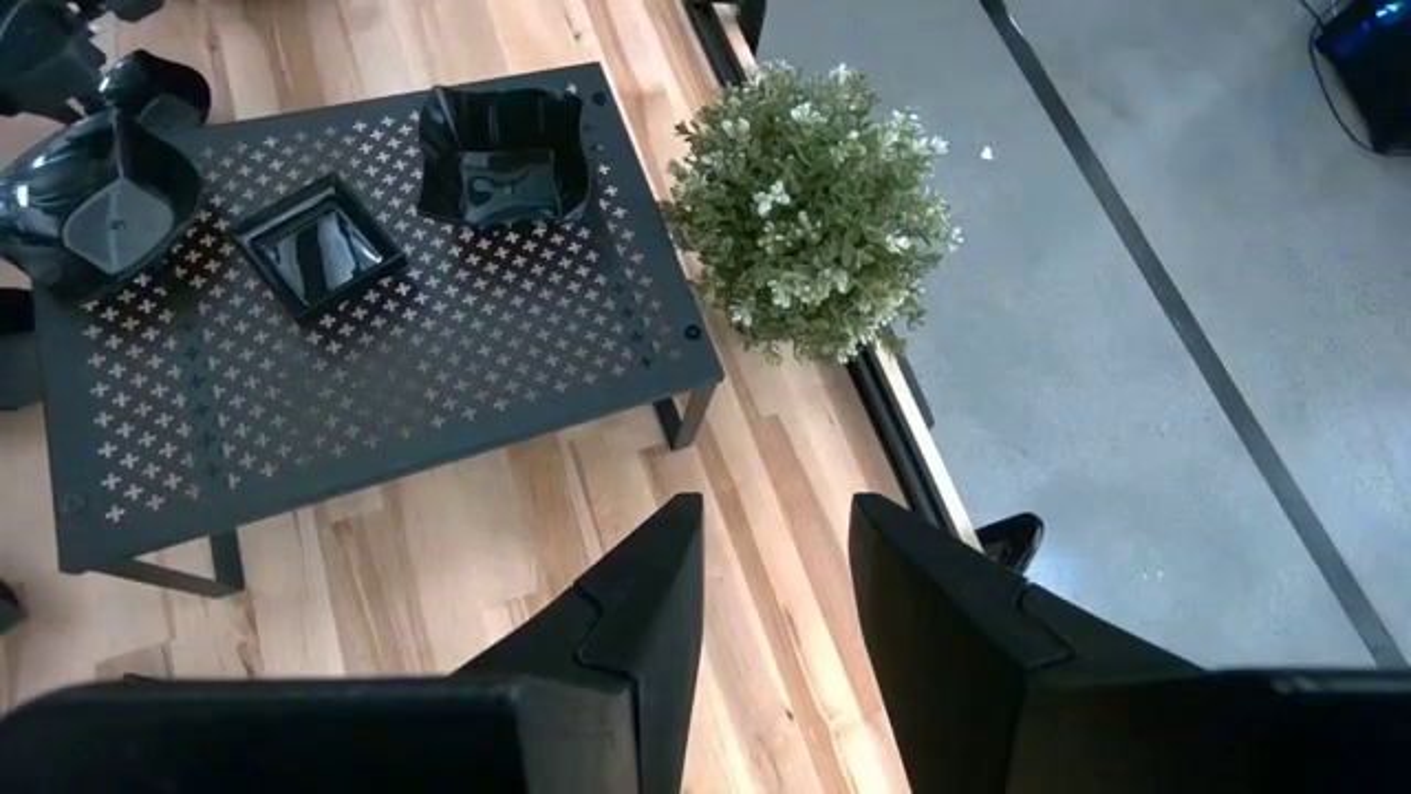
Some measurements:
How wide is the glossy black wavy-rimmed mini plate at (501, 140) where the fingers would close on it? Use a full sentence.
The glossy black wavy-rimmed mini plate at (501, 140) is approximately 87 mm in width.
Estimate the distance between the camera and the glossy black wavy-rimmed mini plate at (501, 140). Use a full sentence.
The distance between the lens and the glossy black wavy-rimmed mini plate at (501, 140) is 414 mm.
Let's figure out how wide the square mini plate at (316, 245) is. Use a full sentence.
The square mini plate at (316, 245) is approximately 61 mm in width.
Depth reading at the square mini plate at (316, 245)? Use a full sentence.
The distance from the camera to the square mini plate at (316, 245) is 369 mm.
